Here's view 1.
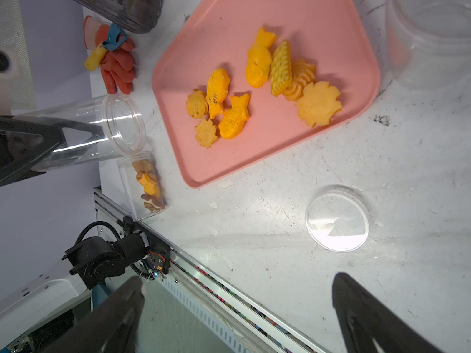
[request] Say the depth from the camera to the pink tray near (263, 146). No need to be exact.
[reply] Its depth is about 0.27 meters.
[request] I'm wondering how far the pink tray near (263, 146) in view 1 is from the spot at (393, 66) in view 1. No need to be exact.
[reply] The distance is about 0.15 meters.
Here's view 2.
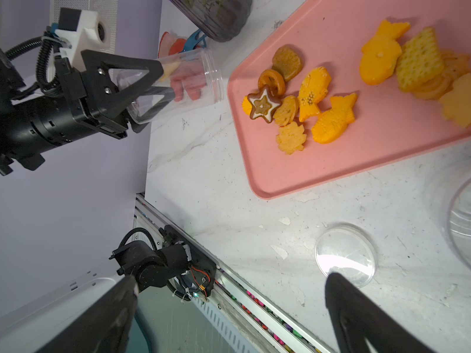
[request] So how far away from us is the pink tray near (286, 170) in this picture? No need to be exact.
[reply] About 0.30 meters.
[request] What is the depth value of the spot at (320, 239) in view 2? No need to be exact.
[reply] I'd say 0.27 meters.
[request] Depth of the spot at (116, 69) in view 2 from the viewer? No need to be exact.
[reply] Around 0.22 meters.
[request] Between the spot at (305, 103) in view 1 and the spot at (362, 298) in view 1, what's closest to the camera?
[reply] It looks like the spot at (362, 298) in view 1 is nearer.
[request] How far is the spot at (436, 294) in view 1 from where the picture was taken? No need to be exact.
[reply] Around 0.19 meters.
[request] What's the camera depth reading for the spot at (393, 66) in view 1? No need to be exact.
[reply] Looks like 0.18 meters.
